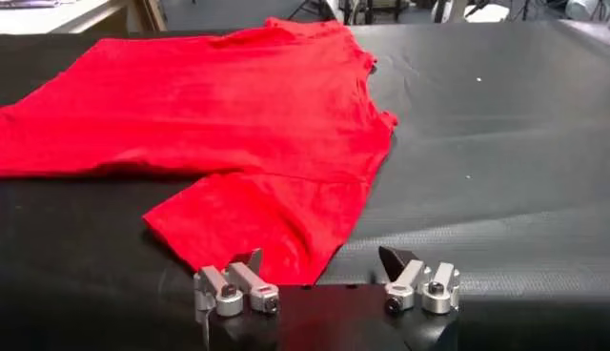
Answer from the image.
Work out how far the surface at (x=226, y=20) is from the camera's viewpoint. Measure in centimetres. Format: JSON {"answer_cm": 298.7}
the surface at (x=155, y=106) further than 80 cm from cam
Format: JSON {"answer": false}
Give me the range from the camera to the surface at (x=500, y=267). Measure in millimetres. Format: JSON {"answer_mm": 234}
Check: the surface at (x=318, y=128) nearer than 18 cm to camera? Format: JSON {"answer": false}
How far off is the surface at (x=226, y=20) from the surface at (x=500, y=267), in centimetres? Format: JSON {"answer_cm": 331.4}
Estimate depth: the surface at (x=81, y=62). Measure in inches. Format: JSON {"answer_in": 18.9}
